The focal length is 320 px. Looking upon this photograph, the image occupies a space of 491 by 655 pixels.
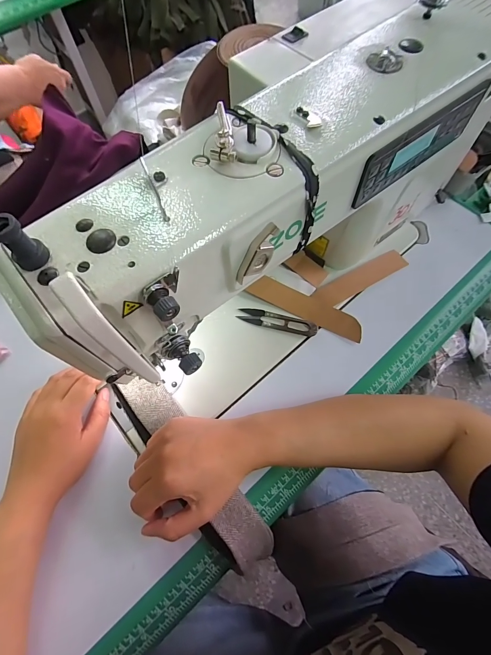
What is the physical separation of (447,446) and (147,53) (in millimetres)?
1457

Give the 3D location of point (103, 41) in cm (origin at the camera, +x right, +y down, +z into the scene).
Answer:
(-50.8, -102.3, 115.3)

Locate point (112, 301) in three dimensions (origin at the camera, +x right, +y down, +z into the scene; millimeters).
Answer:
(-77, -15, 187)

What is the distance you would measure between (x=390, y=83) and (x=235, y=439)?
0.327 m

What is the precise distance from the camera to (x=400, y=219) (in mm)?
412

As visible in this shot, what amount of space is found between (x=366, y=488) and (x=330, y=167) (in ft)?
1.551

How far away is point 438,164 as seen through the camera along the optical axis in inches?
15.00

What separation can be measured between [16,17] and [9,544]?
1151mm

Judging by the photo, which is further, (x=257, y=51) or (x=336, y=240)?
(x=336, y=240)

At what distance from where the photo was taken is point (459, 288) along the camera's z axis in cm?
42.6

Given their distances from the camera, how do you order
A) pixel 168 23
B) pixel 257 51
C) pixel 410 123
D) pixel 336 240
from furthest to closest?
1. pixel 168 23
2. pixel 336 240
3. pixel 257 51
4. pixel 410 123

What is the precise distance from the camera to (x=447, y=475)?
0.313 meters

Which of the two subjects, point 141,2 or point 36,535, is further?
point 141,2

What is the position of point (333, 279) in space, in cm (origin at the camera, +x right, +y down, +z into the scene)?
(11.5, -6.3, 42.2)

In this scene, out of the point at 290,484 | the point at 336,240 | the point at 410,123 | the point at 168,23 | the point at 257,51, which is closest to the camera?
the point at 410,123

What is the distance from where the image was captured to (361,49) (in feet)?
0.883

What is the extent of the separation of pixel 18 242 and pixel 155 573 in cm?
31.6

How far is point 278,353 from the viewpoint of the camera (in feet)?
1.295

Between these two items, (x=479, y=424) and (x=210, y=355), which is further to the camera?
(x=210, y=355)

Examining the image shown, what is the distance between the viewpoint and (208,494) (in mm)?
289

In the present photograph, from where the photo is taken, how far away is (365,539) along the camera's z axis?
1.427 ft

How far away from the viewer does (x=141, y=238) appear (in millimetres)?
198

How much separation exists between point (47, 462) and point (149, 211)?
25.7cm
